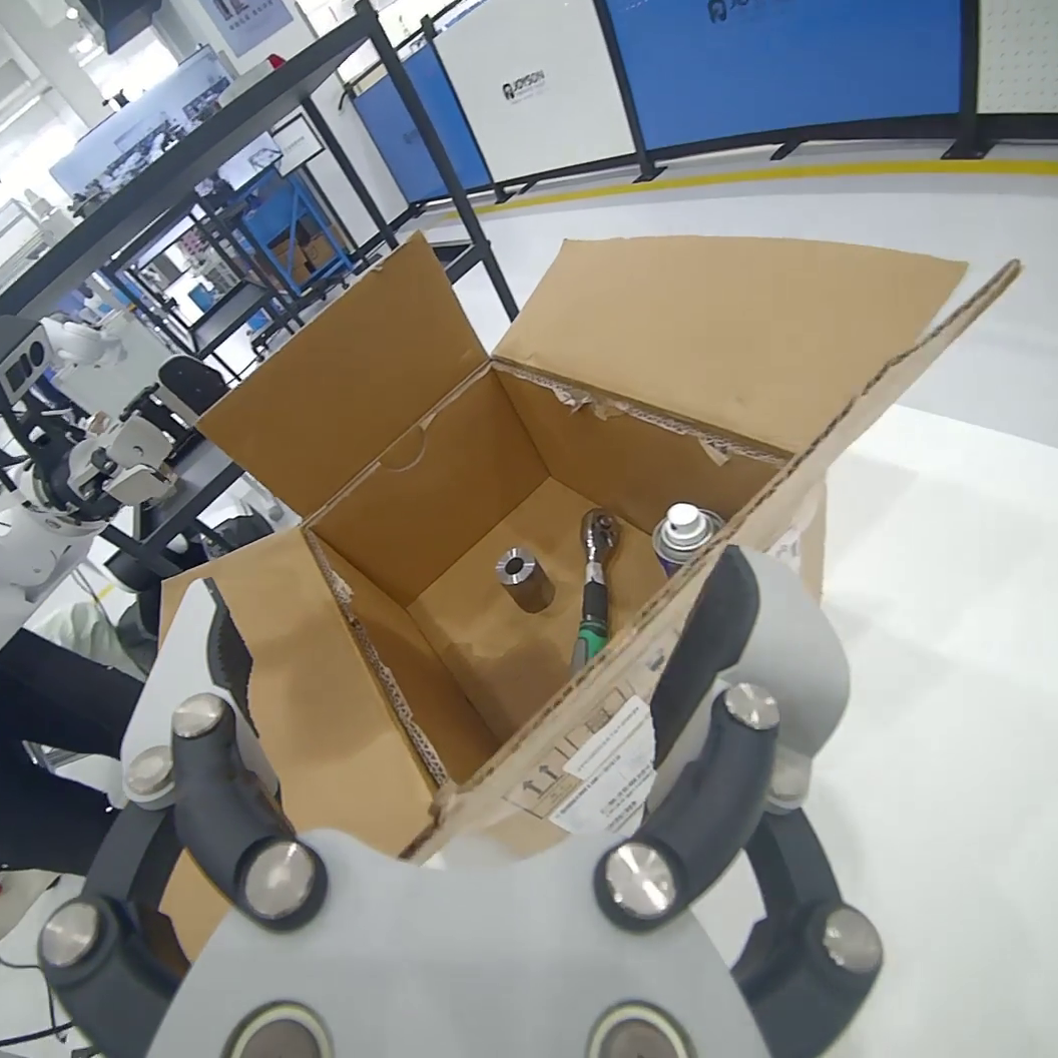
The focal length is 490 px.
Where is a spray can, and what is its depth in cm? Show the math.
Pixel: (686, 527)
Endpoints: (658, 556), (703, 509)
Size in the image = sqrt((703 - 658)^2 + (556 - 509)^2) = 65 px
Actual size ≈ 3.9 cm
Distance from the camera = focal length * actual size / size in the image = 490 * 3.9 / 65 = 29.4 cm
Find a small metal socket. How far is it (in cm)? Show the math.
Pixel: (522, 574)
Endpoints: (504, 553), (546, 606)
Size in the image = sqrt((546 - 504)^2 + (606 - 553)^2) = 68 px
Actual size ≈ 5.9 cm
Distance from the camera = focal length * actual size / size in the image = 490 * 5.9 / 68 = 42.5 cm
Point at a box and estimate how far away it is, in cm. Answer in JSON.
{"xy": [420, 710], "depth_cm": 27.5}
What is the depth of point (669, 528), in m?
0.29
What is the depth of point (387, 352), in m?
0.39
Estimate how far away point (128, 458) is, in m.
0.37
